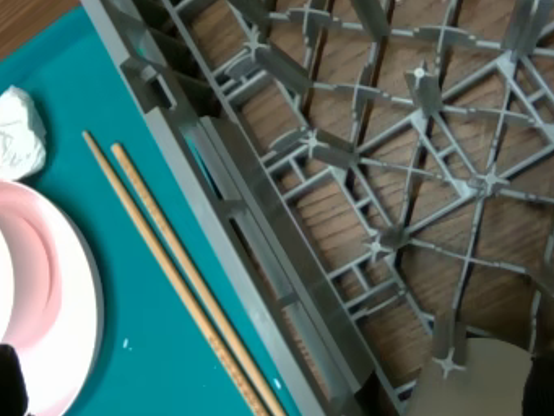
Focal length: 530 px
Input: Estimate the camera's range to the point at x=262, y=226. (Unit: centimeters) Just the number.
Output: 27.0
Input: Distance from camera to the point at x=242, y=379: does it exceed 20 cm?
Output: yes
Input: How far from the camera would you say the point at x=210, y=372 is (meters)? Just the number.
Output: 0.344
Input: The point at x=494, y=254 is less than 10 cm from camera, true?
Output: no
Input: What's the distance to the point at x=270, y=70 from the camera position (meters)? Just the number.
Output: 0.272
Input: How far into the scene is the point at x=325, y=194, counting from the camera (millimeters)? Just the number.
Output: 317
